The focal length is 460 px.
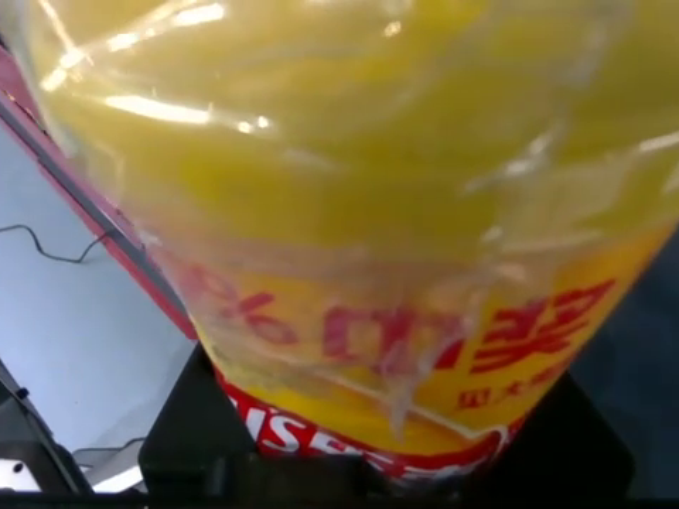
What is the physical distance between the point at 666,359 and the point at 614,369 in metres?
0.03

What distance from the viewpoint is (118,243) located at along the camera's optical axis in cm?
127.3

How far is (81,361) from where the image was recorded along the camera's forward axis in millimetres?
1210

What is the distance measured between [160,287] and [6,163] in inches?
33.45

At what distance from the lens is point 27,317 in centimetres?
128.4

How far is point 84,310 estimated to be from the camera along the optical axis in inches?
50.10

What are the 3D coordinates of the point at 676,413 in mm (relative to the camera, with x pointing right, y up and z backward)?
(163, -77, -232)

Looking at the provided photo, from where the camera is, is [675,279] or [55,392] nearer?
[675,279]

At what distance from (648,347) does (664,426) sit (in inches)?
1.57

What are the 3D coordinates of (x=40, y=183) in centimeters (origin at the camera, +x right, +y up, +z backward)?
(-98.7, 23.5, -148.3)

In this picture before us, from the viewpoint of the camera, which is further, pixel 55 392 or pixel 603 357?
pixel 55 392

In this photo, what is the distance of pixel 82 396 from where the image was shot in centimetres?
116.8

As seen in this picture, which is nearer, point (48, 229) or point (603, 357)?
point (603, 357)

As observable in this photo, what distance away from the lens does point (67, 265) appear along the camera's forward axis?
1341 millimetres

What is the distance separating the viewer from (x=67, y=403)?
116.5 cm

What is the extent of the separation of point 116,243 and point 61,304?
0.794ft

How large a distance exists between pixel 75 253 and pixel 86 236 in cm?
6.0

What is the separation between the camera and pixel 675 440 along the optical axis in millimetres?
225

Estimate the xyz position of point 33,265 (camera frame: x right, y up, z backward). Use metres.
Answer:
(-0.923, -0.032, -1.355)

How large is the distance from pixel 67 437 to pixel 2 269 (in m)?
0.59

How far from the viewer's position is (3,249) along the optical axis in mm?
1386
